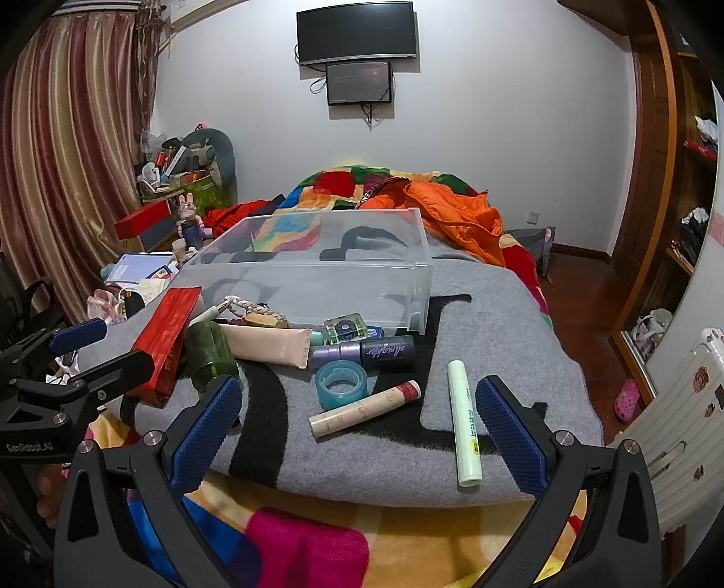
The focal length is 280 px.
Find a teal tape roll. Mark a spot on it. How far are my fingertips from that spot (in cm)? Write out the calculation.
Where the fingertips would meet: pixel (358, 377), depth ≈ 12.9 cm
Teal tape roll: pixel (342, 382), depth ≈ 22.0 cm
Forward = object depth − fingertip depth = 22.0 − 12.9 = 9.1 cm
Right of the fingertips ≈ -1.2 cm
Down from the fingertips ≈ 3.0 cm
Straight-line distance = √(forward² + right² + down²) = √(9.1² + (-1.2)² + 3.0²) = 9.7 cm
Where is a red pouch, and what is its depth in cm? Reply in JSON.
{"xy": [168, 335], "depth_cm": 22.1}
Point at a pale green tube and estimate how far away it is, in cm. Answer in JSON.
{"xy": [466, 421], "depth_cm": 17.3}
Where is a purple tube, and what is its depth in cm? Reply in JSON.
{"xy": [367, 353], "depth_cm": 22.0}
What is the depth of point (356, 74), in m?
1.281
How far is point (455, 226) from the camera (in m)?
0.536
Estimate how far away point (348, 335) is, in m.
0.245
